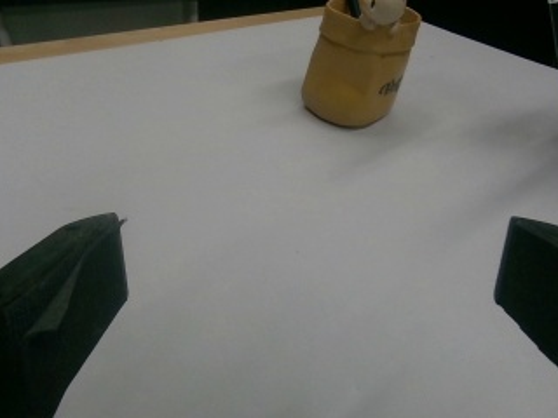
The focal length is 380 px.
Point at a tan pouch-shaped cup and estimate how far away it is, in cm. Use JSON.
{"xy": [358, 65], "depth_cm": 27.0}
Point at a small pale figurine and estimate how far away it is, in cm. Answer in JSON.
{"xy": [375, 18], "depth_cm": 24.3}
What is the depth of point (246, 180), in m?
0.242
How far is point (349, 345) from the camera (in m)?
0.164
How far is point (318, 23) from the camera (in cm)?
51.6
